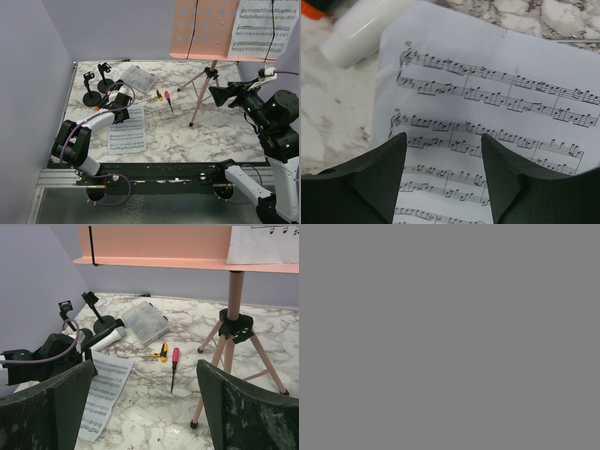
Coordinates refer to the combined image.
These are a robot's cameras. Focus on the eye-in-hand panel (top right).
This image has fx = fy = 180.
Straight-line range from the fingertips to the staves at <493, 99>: 56 mm.
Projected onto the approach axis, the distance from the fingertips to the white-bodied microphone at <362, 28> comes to 44 mm.
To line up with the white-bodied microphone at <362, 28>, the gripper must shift left.
